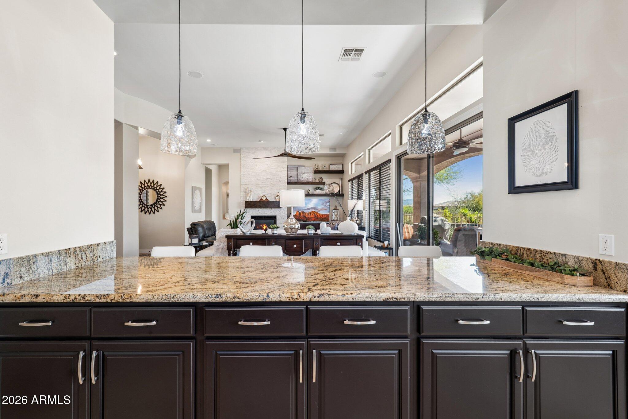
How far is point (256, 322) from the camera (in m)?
1.282
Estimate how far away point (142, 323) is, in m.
1.282
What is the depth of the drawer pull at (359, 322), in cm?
128.9
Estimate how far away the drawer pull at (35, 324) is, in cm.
128.9
